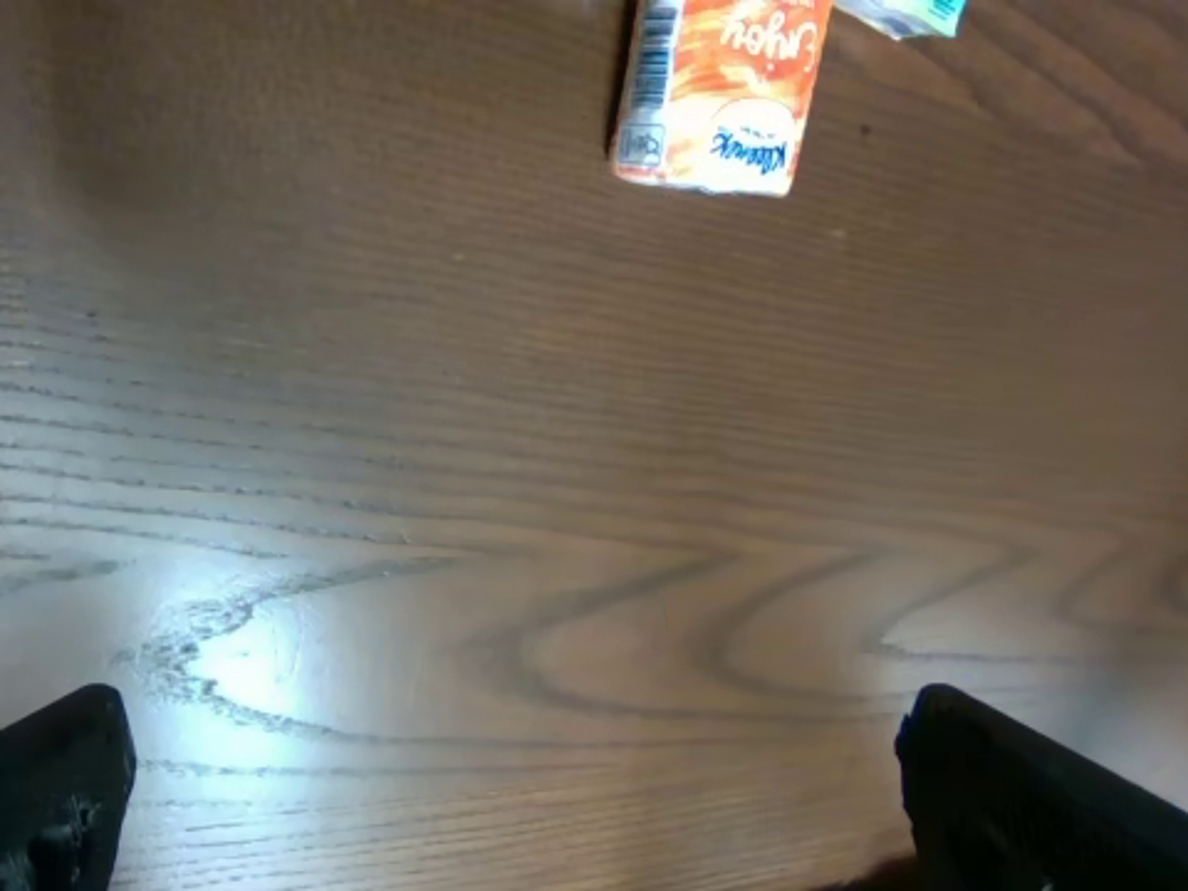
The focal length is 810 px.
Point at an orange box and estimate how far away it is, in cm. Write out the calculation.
Pixel: (726, 53)
Opposite edges: (630, 71), (807, 105)
Apparent size = √((807 - 630)² + (105 - 71)²) = 180 px
Actual size ≈ 5.2 cm
Depth = focal length × actual size / apparent size = 810 × 5.2 / 180 = 23.4 cm
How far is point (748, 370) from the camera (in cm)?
30.3
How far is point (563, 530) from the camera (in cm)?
29.2
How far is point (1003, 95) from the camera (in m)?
0.311
